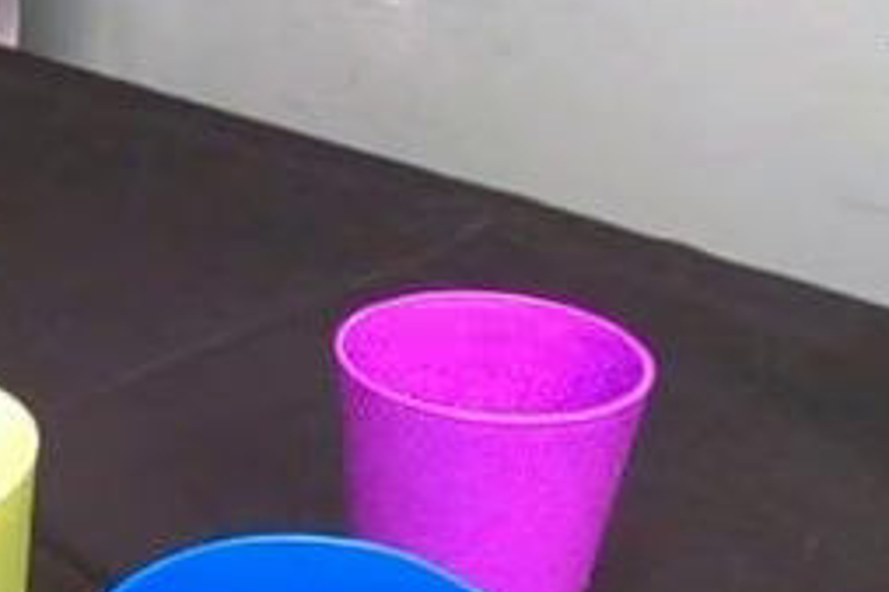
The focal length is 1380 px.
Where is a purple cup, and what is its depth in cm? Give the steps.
Pixel: (491, 474)
Edge pixels: (343, 429), (610, 515)
Size in pixels = √((610 − 343)² + (515 − 429)²) = 281 px
Actual size ≈ 5.6 cm
Distance = focal length × actual size ÷ size in pixels = 1380 × 5.6 ÷ 281 = 27.5 cm
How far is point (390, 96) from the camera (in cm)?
98.8
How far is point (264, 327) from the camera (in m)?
0.489
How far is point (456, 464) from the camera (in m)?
0.259
